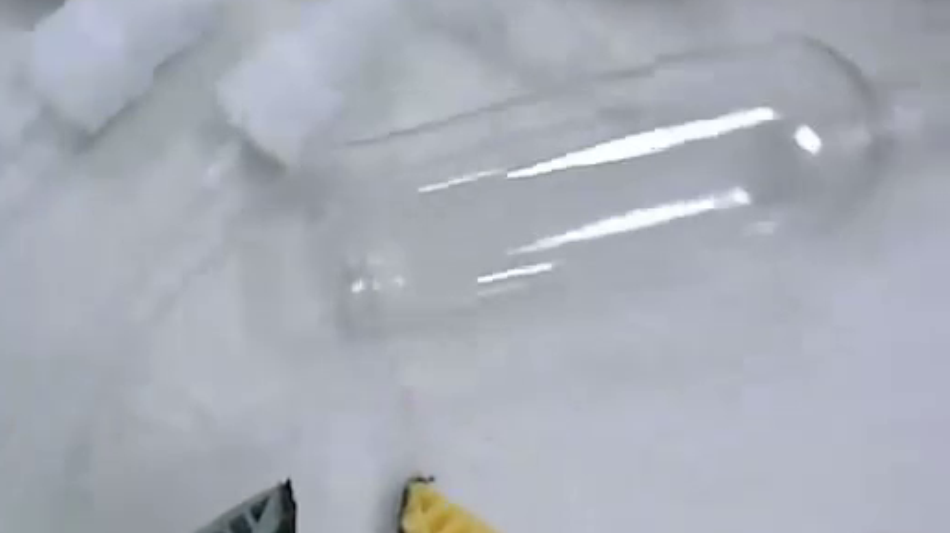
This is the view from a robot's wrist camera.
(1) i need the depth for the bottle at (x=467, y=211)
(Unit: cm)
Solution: 18.9
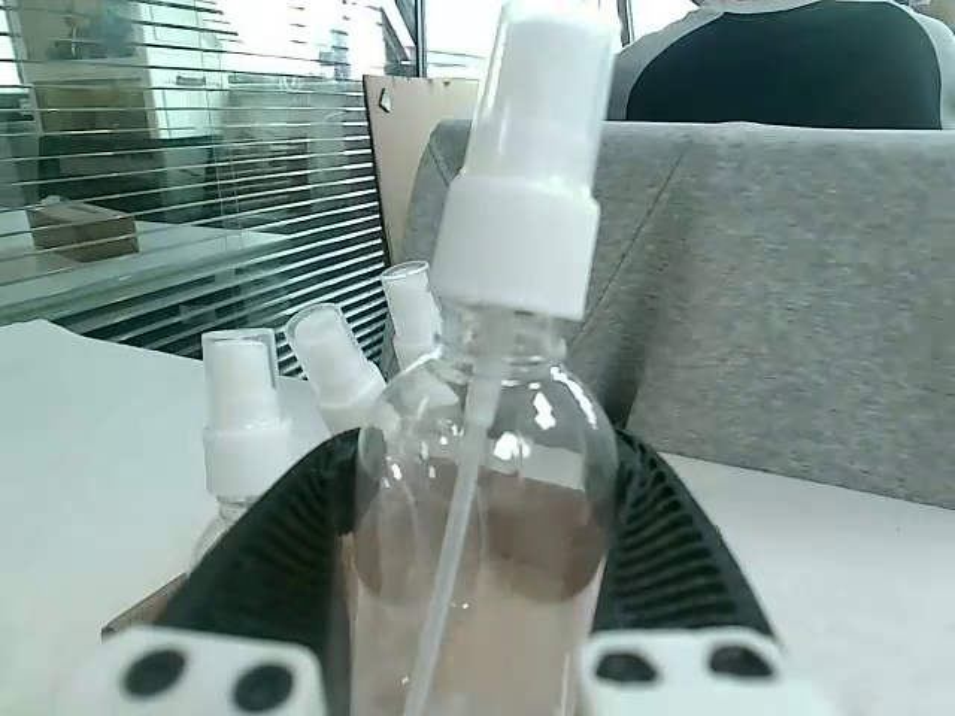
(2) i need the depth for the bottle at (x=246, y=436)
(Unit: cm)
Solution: 16.5
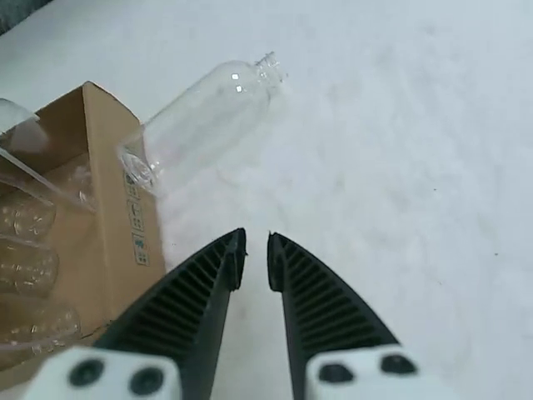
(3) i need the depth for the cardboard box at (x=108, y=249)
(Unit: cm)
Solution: 20.1
